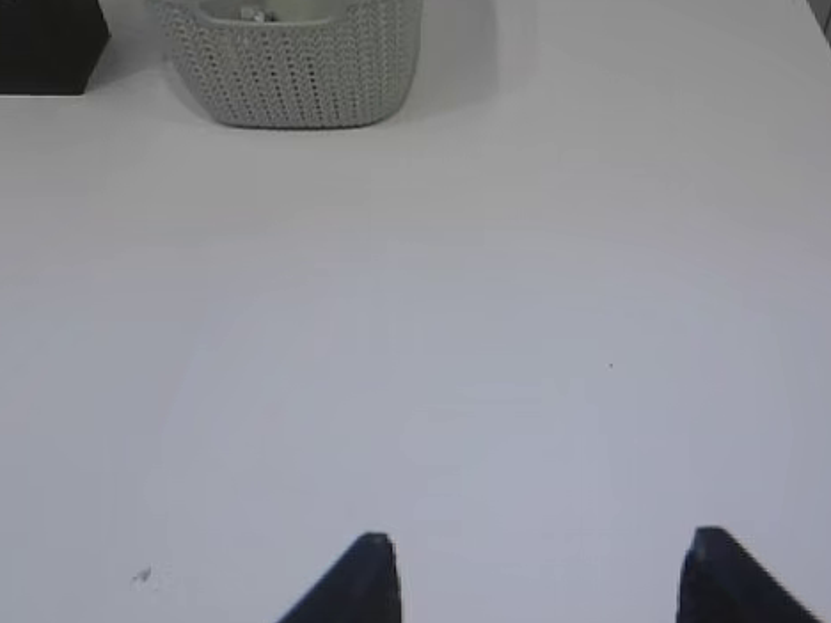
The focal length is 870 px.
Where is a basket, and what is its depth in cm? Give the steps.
Location: (270, 52)
Endpoints: (171, 55), (416, 55)
Size in the image = 416 - 171 = 245 px
Actual size ~ 13.6 cm
Distance = focal length * actual size / size in the image = 870 * 13.6 / 245 = 48.3 cm
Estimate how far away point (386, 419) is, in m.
0.399
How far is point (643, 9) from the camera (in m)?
0.634
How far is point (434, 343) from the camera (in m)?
0.429
